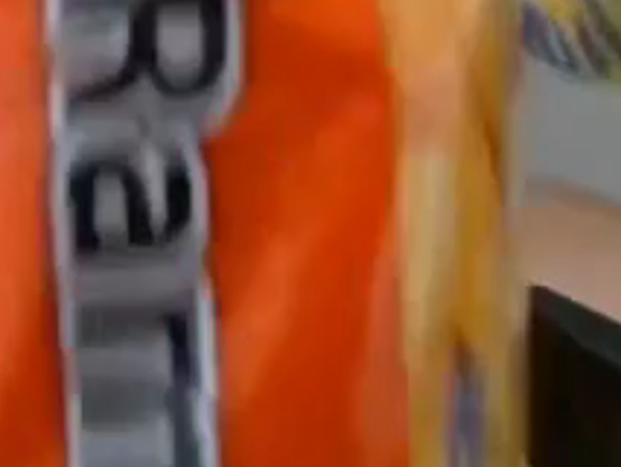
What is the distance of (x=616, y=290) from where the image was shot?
0.355 metres

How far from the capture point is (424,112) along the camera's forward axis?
6.2cm

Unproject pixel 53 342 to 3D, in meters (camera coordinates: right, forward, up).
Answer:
(-0.016, 0.058, -0.007)

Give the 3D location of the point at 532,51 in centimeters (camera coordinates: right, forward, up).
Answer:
(8.2, 35.6, 6.8)

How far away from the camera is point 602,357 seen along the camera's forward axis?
3.46 inches

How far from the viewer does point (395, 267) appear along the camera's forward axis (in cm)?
6.1

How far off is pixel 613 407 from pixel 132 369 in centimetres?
4.7

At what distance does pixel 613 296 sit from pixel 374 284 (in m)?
0.312

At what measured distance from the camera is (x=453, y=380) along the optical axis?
6.5 centimetres

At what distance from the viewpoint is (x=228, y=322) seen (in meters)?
0.060

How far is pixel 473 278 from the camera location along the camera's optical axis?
0.067m

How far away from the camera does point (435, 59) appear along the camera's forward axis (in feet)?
0.203

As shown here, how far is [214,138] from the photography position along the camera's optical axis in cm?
6.0

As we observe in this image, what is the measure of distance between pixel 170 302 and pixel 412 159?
0.059 ft

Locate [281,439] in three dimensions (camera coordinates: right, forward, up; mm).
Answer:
(-2, 61, -13)

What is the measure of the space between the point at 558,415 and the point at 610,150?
0.912 ft

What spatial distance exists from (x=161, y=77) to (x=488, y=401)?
0.034 m

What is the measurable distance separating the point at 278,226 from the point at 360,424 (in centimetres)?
1.4
